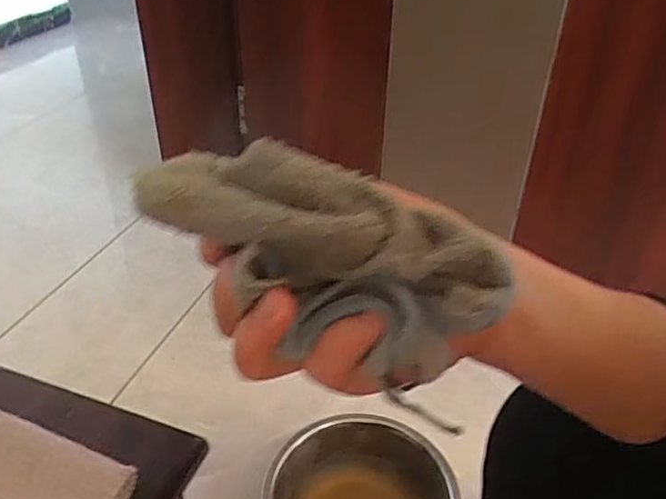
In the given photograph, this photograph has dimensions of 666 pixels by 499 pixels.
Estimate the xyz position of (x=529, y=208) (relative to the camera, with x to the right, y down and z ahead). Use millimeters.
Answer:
(360, -75, 1073)

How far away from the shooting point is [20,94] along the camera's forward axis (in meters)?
1.384

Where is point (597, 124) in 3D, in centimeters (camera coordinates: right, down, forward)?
(41.8, -19.7, 92.8)

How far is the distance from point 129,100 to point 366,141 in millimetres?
652

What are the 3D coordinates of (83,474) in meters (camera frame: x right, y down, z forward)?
(-0.119, 0.107, 0.282)

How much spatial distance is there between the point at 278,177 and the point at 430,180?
0.917 metres

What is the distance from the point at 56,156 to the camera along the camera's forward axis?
1165 millimetres

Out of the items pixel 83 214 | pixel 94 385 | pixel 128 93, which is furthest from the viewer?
pixel 128 93

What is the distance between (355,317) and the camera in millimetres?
215

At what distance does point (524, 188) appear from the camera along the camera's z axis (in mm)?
1042

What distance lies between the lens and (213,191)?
0.200 metres

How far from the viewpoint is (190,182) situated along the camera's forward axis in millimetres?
200

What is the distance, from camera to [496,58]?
861mm

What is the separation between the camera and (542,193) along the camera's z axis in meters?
1.050

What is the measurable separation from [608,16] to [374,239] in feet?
2.413

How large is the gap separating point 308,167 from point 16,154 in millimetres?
1173

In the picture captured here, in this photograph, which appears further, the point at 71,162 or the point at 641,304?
the point at 71,162

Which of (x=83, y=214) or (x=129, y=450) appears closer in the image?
(x=129, y=450)

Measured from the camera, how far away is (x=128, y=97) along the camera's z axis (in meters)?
1.356

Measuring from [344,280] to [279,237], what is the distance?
3.1 cm

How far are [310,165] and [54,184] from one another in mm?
1074

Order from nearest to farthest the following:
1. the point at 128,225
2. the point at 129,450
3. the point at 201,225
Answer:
1. the point at 201,225
2. the point at 129,450
3. the point at 128,225
